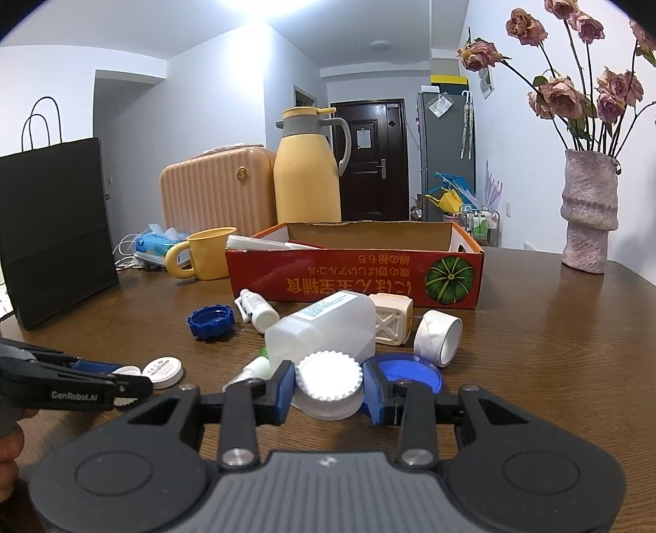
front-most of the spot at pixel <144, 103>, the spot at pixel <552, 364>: the spot at pixel <552, 364>
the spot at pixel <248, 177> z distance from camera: 60 centimeters
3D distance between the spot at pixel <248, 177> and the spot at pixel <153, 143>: 347 centimeters
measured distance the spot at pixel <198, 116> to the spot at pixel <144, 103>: 105 centimeters
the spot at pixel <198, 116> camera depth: 267 centimeters
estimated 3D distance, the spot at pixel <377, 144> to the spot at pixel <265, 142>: 235 centimeters
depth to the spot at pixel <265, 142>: 264 centimeters
